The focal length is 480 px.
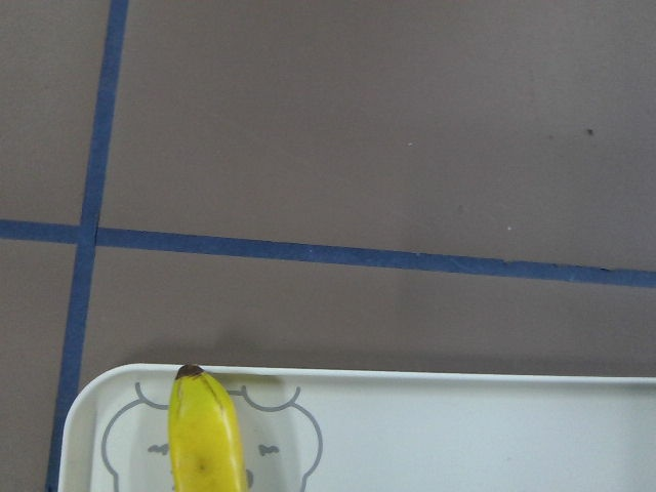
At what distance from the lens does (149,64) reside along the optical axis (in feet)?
0.870

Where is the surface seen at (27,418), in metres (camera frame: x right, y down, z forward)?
(-0.154, 0.087, 0.242)

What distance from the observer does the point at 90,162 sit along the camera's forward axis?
0.258 meters

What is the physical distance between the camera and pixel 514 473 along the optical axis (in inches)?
10.45

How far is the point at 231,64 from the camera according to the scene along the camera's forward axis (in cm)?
27.0

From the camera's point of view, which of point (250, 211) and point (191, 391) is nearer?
point (191, 391)

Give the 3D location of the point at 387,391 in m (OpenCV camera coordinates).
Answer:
(0.033, 0.078, 0.262)

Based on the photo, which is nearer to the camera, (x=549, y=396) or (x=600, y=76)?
(x=549, y=396)

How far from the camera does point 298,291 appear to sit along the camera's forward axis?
0.263m

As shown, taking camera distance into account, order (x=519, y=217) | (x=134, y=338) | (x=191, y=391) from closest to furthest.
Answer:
(x=191, y=391) → (x=134, y=338) → (x=519, y=217)

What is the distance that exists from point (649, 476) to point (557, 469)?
0.057 m

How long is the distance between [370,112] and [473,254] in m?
0.102

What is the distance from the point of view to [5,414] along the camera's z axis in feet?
0.791

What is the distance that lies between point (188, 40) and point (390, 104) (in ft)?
0.394

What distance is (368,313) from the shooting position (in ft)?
0.874

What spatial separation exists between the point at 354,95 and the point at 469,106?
70 mm

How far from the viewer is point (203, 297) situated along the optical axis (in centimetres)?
25.8

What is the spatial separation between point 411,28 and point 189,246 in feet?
0.598

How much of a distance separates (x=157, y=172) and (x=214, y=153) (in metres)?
0.033

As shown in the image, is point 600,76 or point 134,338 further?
point 600,76

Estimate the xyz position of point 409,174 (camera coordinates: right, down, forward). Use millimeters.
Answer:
(47, -43, 276)

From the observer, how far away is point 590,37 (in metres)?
0.296

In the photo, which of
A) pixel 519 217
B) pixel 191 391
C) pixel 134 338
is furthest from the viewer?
pixel 519 217
